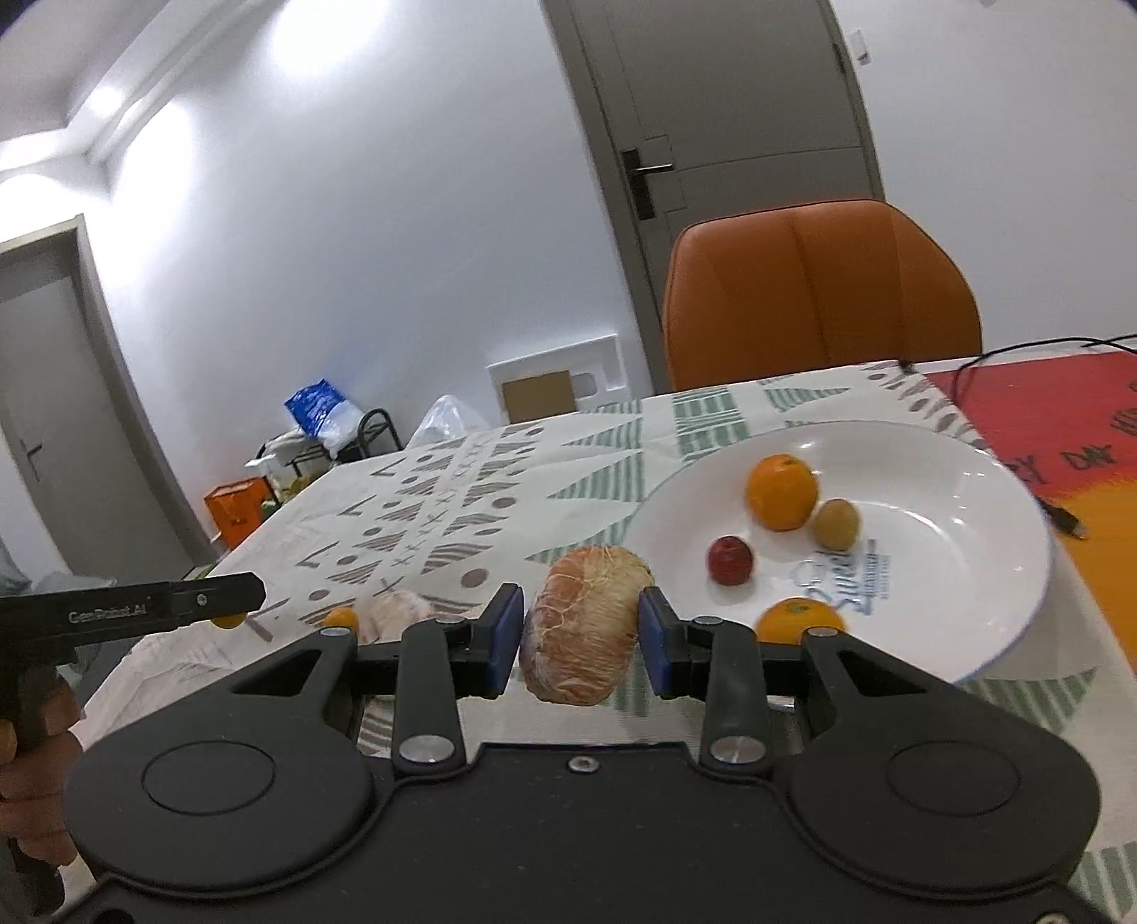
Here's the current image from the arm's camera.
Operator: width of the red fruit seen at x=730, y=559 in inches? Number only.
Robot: 0.9
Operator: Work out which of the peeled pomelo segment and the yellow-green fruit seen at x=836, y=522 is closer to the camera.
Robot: peeled pomelo segment
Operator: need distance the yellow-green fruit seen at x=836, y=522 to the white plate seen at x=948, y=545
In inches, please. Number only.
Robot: 2.5
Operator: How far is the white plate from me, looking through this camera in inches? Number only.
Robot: 8.5
